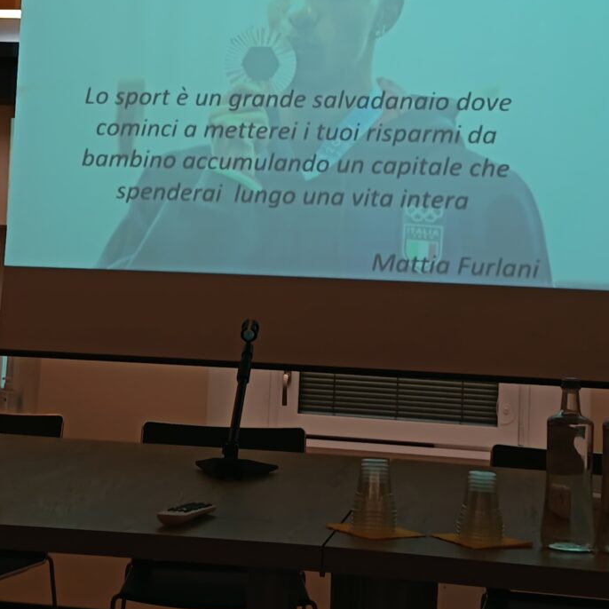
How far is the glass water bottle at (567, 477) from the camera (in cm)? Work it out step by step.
Edge pixels: (567, 381), (566, 553)
Actual size ≈ 29.4 cm
Size in pixels = √((567 − 566)² + (553 − 381)²) = 172 px
Focal length ≈ 1310 px
Depth = focal length × actual size / size in pixels = 1310 × 29.4 / 172 = 223.9 cm
